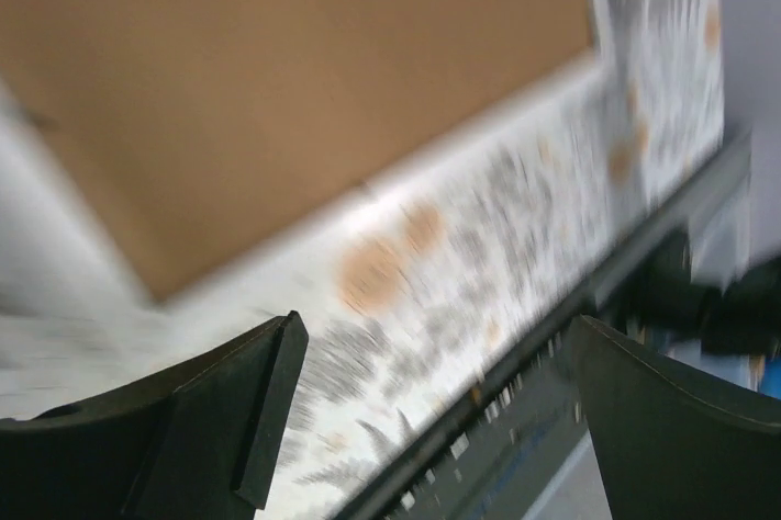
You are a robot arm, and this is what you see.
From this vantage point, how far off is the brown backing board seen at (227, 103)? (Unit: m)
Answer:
0.189 m
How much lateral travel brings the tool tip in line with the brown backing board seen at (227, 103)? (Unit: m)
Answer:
0.084 m to the left
